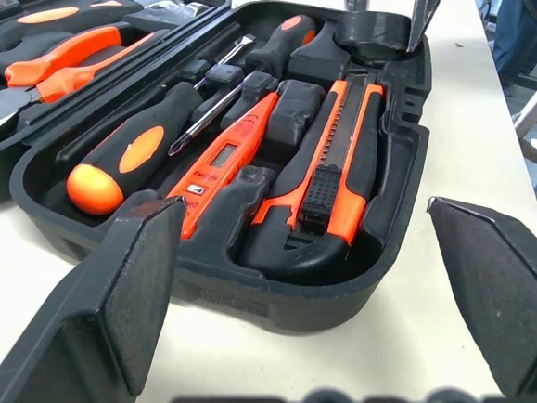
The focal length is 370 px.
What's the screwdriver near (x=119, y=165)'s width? 0.024 m wide.
